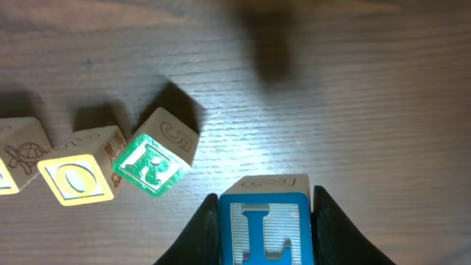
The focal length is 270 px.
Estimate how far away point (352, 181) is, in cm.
18.0
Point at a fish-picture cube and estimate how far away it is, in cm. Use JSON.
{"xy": [153, 163], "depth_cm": 13.2}
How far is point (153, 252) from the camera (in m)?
0.204
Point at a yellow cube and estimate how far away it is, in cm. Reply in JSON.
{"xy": [82, 180], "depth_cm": 13.5}
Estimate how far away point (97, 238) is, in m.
0.195
